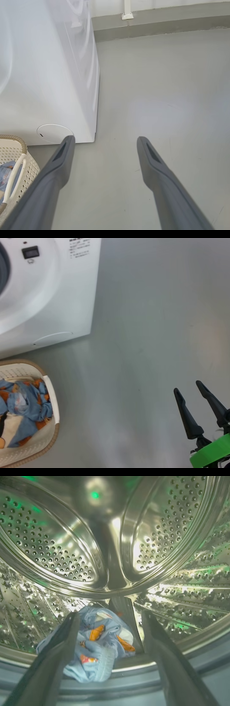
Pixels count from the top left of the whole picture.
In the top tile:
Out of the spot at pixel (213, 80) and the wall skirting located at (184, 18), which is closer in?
spot at pixel (213, 80)
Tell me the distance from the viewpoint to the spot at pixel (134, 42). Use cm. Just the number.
92
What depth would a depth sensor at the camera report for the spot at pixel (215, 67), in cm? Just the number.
70
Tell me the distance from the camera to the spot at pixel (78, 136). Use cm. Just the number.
47
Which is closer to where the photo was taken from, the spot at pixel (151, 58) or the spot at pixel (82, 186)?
spot at pixel (82, 186)
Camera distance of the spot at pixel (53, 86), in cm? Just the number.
31
